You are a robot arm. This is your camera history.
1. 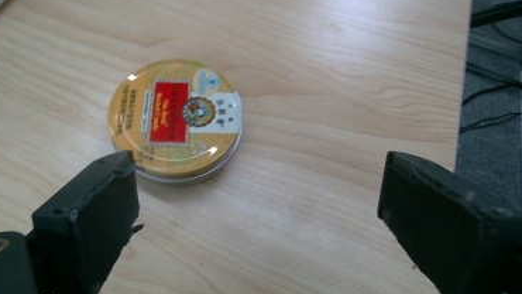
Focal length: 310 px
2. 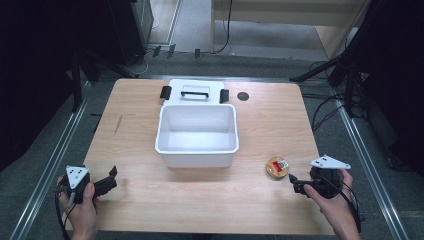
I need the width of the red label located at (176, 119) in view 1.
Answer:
Edge to edge, the red label located at (176, 119) in view 1 spans 1.5 cm.
